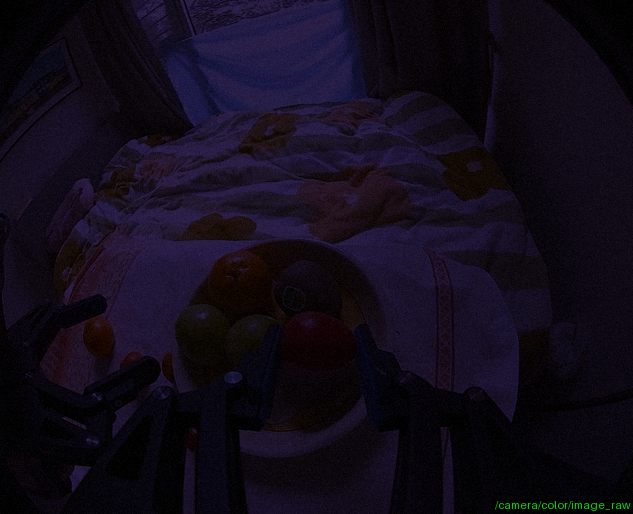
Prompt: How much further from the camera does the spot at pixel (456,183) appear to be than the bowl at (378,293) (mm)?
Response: 337 millimetres.

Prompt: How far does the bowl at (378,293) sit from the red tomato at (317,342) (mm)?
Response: 105 millimetres.

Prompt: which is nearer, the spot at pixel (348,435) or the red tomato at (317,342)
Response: The red tomato at (317,342).

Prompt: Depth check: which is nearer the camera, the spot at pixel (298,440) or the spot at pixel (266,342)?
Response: The spot at pixel (266,342).

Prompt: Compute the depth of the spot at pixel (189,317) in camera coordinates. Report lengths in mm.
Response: 184 millimetres.

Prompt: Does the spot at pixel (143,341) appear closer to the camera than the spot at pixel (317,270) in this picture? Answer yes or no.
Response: No.

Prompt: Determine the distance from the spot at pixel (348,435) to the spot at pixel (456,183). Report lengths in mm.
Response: 614 millimetres.

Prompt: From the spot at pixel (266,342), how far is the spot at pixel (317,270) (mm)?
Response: 111 millimetres.

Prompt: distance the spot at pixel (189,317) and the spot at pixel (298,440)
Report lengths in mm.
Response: 133 millimetres.

